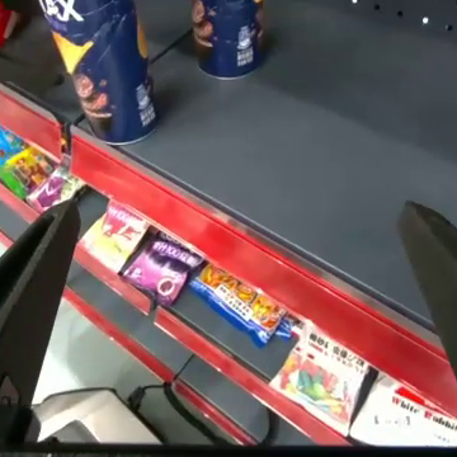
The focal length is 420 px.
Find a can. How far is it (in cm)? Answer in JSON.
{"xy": [98, 33], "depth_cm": 27.5}
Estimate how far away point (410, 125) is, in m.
0.352
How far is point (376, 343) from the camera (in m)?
0.272
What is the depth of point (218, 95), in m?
0.393
